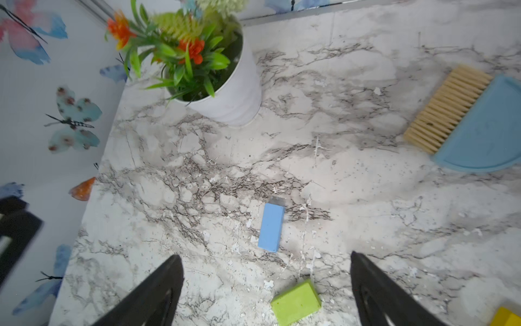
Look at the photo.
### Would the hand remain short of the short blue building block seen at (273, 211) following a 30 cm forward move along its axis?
nope

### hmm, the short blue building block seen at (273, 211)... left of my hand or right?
right

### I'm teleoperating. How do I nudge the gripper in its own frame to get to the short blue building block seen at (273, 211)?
1.6 cm right / 9.3 cm down / 14.8 cm forward

